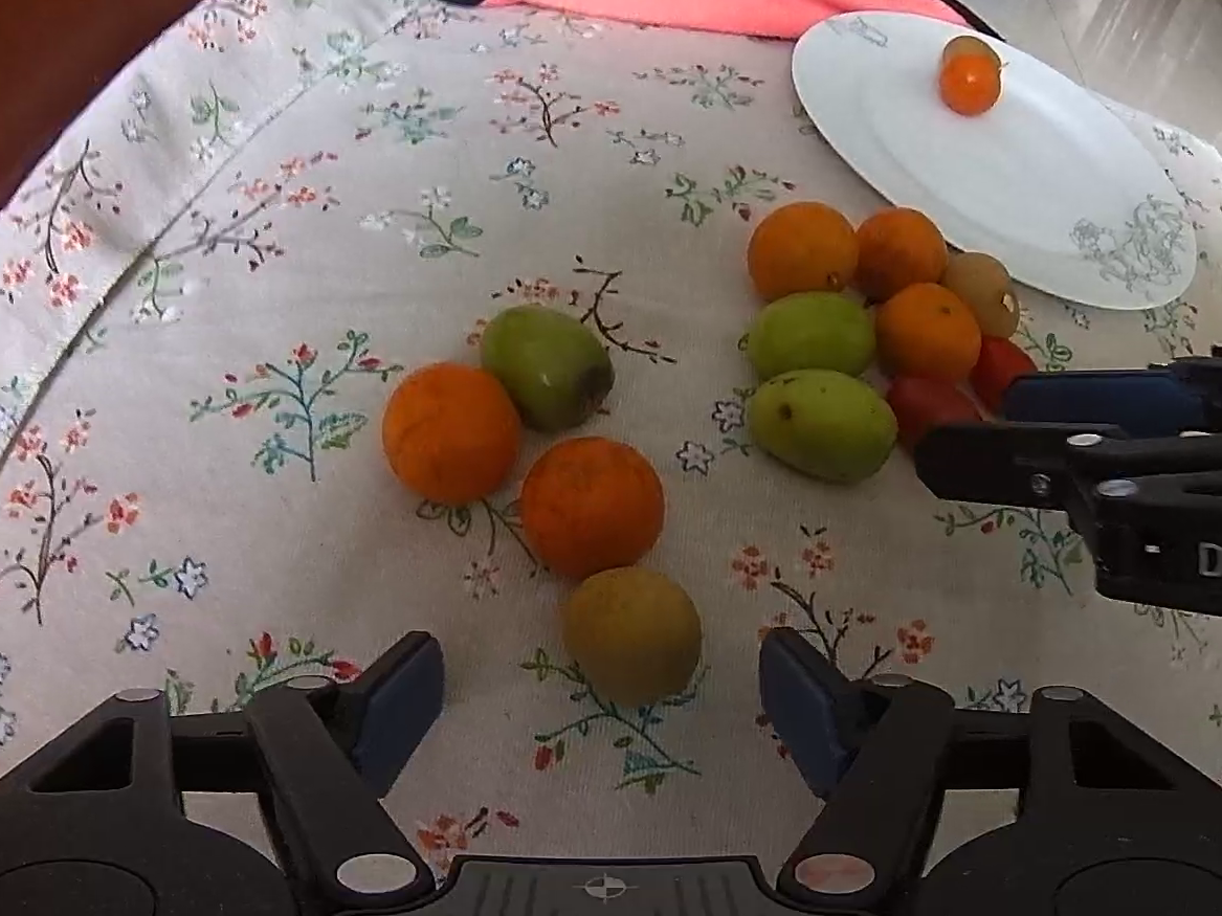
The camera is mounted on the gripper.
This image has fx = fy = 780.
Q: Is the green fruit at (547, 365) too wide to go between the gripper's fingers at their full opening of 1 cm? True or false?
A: true
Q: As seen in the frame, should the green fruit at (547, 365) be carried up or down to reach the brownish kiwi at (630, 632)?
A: down
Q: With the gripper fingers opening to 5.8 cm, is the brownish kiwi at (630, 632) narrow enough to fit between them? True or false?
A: true
